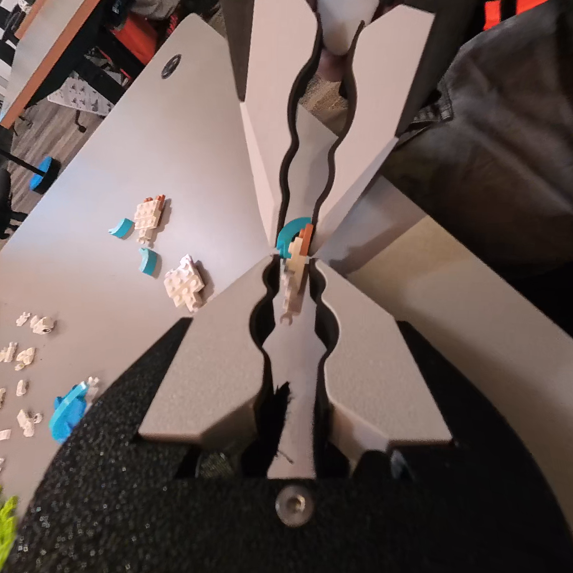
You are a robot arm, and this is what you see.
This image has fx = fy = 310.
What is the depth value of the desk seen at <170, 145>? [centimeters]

Approximately 31.3 centimeters

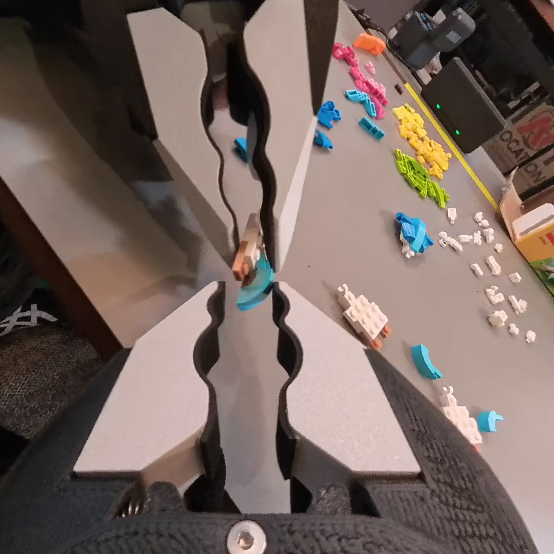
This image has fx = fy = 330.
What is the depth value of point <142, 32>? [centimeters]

Approximately 12.5 centimeters

